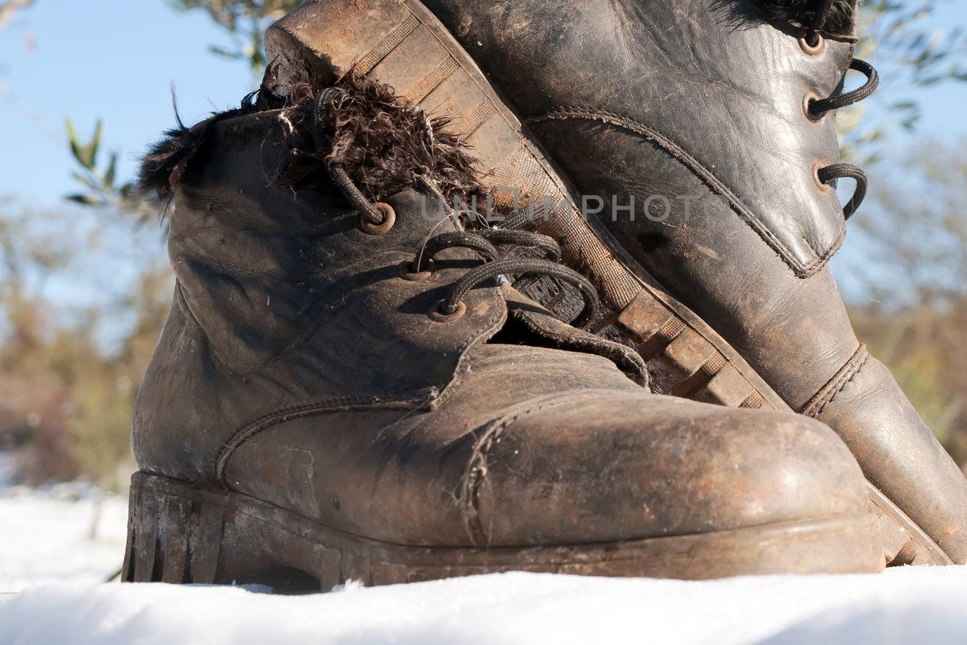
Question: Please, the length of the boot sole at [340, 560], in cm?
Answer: 25.8 cm

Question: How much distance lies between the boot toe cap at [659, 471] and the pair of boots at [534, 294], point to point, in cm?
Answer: 18.0 cm

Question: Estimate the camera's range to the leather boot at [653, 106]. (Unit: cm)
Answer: 70.9 cm

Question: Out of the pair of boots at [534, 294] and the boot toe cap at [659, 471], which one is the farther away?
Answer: the pair of boots

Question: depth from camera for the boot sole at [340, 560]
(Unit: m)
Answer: 0.572 m

